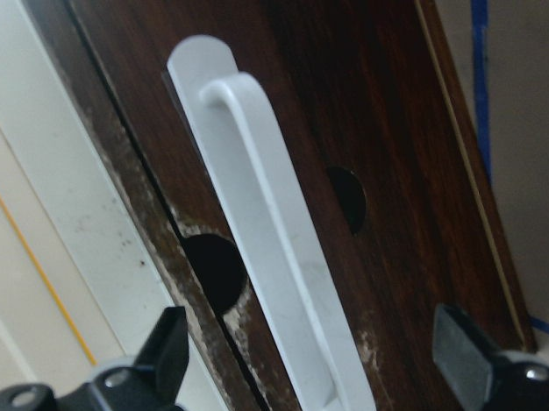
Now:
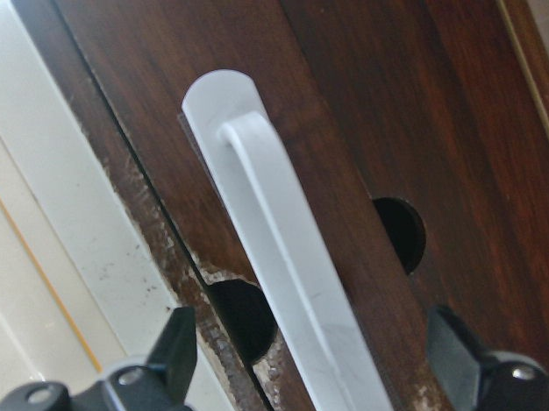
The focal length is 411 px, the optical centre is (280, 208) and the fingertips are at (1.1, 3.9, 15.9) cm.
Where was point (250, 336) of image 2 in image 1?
[221, 287]
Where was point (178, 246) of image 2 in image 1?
[157, 200]
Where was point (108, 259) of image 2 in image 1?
[84, 212]
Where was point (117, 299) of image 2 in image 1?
[91, 252]
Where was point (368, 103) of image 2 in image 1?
[322, 84]
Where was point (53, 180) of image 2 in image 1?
[28, 126]
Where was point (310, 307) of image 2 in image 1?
[290, 247]
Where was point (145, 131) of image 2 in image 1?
[129, 85]
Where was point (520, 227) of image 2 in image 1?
[434, 199]
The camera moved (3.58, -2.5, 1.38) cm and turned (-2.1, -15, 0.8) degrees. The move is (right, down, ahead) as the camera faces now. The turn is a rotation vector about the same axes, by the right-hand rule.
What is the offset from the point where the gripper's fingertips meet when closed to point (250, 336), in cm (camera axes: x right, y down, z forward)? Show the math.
Match in image 1: (221, 287)
Lens distortion: small
Without the rotation = (221, 287) rotated by (2.1, 15, -0.8) degrees = (330, 271)
Parallax in x = 330 - 250 = 80 px
Pixels from centre = 330 - 280 = 50 px
Depth = (focal length * move right - pixels from centre * move ahead) / parallax = (411 * 3.58 - 50 * 1.38) / 80 = (1471.38 - 69) / 80 = 1402.38 / 80 = 17.5 cm
Right of the camera = (x - centre x) * depth / focal length = (250 - 280) * 17.5 / 411 = -1.3 cm
Down from the camera = (y - centre y) * depth / focal length = (336 - 208) * 17.5 / 411 = 5.5 cm
From the fingertips = (right, down, depth) - fingertips = (-1.3, 5.5, 17.5) - (1.1, 3.9, 15.9) = (-2.4, 1.6, 1.6) cm
Is that point where the fingertips would close? no
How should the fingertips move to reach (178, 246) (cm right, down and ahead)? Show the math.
Match in image 1: (157, 200)
Lens distortion: small
Without the rotation = (157, 200) rotated by (2.1, 15, -0.8) degrees = (268, 186)
Parallax in x = 268 - 178 = 90 px
Pixels from centre = 268 - 280 = -12 px
Depth = (focal length * move right - pixels from centre * move ahead) / parallax = (411 * 3.58 - (-12) * 1.38) / 90 = (1471.38 - (-16.56)) / 90 = 1487.94 / 90 = 16.5 cm
Right of the camera = (x - centre x) * depth / focal length = (178 - 280) * 16.5 / 411 = -4.1 cm
Down from the camera = (y - centre y) * depth / focal length = (246 - 208) * 16.5 / 411 = 1.5 cm
From the fingertips = (right, down, depth) - fingertips = (-4.1, 1.5, 16.5) - (1.1, 3.9, 15.9) = (-5.2, -2.4, 0.6) cm
Is that point where the fingertips would close? no
